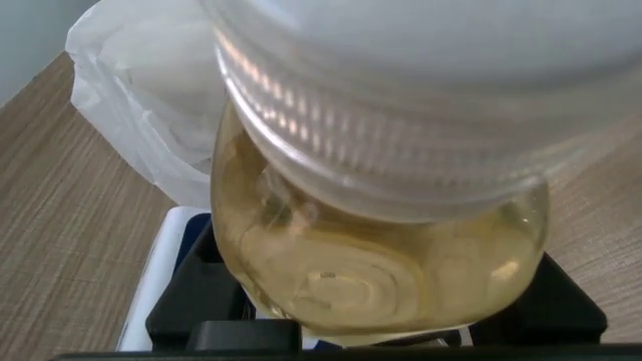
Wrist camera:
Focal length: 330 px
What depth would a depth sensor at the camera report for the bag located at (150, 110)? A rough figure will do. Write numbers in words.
two hundred seventeen millimetres
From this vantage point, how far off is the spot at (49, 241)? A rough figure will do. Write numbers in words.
one hundred eighty-nine millimetres
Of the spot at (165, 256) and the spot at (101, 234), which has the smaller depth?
the spot at (165, 256)
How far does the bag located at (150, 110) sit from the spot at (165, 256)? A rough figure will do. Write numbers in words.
one hundred nine millimetres
